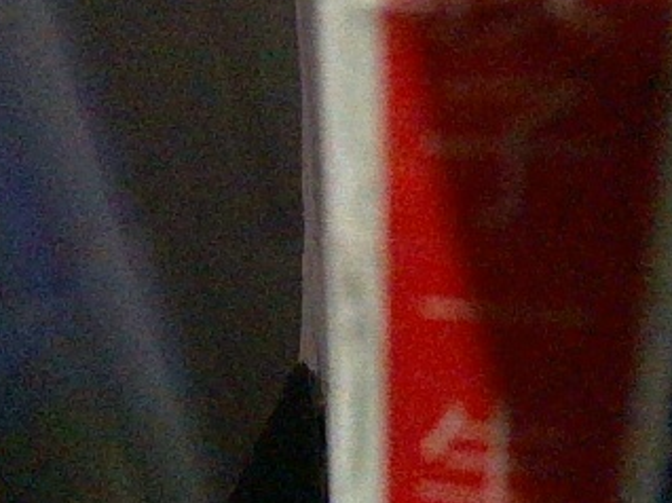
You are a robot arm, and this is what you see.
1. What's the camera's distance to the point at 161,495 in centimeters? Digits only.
42.1
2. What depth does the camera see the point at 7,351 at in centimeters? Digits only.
38.7
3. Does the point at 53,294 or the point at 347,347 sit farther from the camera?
point at 53,294
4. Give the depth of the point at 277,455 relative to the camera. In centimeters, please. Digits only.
8.3
